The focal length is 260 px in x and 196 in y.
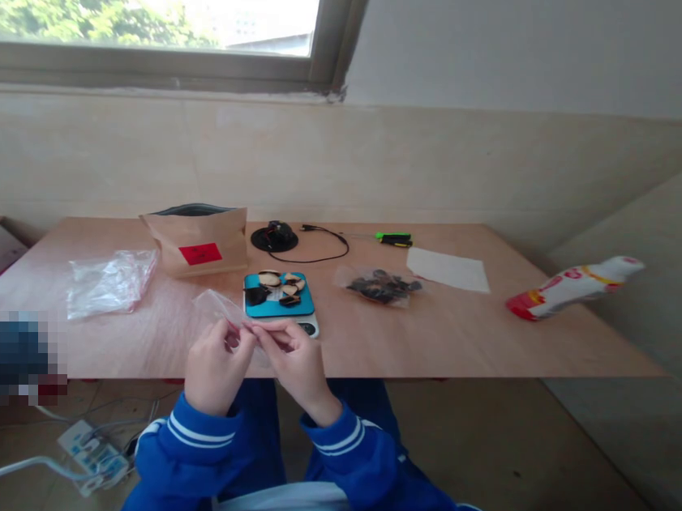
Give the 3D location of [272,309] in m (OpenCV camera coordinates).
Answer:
(-0.125, 0.132, 0.461)

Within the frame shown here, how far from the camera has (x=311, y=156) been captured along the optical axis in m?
0.59

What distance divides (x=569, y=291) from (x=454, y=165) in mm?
409

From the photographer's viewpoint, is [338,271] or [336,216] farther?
[336,216]

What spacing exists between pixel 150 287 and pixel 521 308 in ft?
2.42

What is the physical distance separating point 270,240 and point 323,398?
18.42 inches

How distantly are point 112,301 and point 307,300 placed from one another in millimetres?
371

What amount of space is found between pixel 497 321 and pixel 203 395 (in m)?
0.57

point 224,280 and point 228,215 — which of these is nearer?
point 228,215

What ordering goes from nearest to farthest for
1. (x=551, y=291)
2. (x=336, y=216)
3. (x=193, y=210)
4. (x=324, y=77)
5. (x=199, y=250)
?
(x=193, y=210), (x=199, y=250), (x=324, y=77), (x=551, y=291), (x=336, y=216)

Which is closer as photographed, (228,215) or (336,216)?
(228,215)

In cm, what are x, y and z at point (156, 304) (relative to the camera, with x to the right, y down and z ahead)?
(-35.4, 13.0, 43.2)

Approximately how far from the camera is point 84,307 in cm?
37.3

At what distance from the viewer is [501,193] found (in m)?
0.82

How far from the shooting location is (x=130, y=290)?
1.378 ft

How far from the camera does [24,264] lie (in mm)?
412

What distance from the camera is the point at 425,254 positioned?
728 millimetres

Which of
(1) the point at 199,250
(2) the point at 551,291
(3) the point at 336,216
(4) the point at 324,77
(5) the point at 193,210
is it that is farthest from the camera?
(3) the point at 336,216

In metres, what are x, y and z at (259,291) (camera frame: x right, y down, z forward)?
(-0.151, 0.091, 0.466)

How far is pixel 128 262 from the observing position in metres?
0.46

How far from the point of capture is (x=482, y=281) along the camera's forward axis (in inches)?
27.84

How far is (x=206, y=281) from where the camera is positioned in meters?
0.51

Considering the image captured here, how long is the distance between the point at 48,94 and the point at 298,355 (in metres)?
0.71
